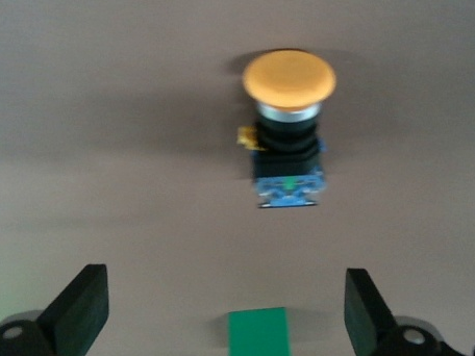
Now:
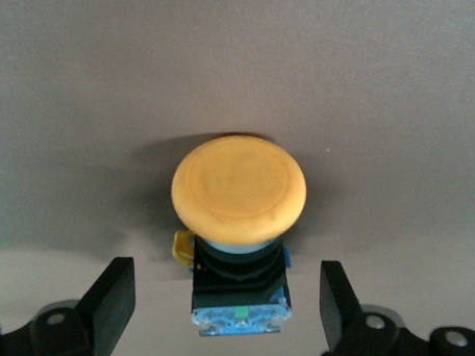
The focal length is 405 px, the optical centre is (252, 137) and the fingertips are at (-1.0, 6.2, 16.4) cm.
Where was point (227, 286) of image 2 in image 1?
[279, 157]
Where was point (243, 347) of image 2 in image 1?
[290, 223]
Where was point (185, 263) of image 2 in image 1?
[252, 147]
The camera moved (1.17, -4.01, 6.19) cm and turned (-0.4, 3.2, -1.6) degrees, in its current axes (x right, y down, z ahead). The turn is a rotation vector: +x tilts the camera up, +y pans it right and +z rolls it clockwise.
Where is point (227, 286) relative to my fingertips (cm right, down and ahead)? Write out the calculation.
Same point in image 1: (279, 157)
Lens distortion: small
Without the rotation = (279, 157) rotated by (0.4, -3.2, 1.6) degrees = (256, 155)
Shift in y = 155 - 286 = -131 px
Pixels from centre = 155 - 137 = 18 px
Depth = (focal length · move down - pixels from centre · move ahead) / shift = (405 · (-4.01) - 18 · 6.19) / (-131) = (-1624.05 - 111.42) / (-131) = -1735.47 / (-131) = 13.2 cm
Right of the camera = (x - centre x) · depth / focal length = (227 - 252) · 13.2 / 405 = -0.8 cm
Down from the camera = (y - centre y) · depth / focal length = (286 - 137) · 13.2 / 405 = 4.9 cm
Offset = (right, down, depth) - fingertips = (-0.8, 4.9, 13.2) - (-1.0, 6.2, 16.4) = (0.2, -1.3, -3.2) cm
Between the fingers? maybe
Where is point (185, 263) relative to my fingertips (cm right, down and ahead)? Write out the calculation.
Same point in image 1: (252, 147)
Lens distortion: small
Without the rotation = (252, 147) rotated by (0.4, -3.2, 1.6) degrees = (229, 144)
Shift in y = 144 - 263 = -119 px
Pixels from centre = 144 - 137 = 7 px
Depth = (focal length · move down - pixels from centre · move ahead) / shift = (405 · (-4.01) - 7 · 6.19) / (-119) = (-1624.05 - 43.33) / (-119) = -1667.38 / (-119) = 14.0 cm
Right of the camera = (x - centre x) · depth / focal length = (185 - 252) · 14.0 / 405 = -2.3 cm
Down from the camera = (y - centre y) · depth / focal length = (263 - 137) · 14.0 / 405 = 4.4 cm
Offset = (right, down, depth) - fingertips = (-2.3, 4.4, 14.0) - (-1.0, 6.2, 16.4) = (-1.3, -1.8, -2.4) cm
Between the fingers? no
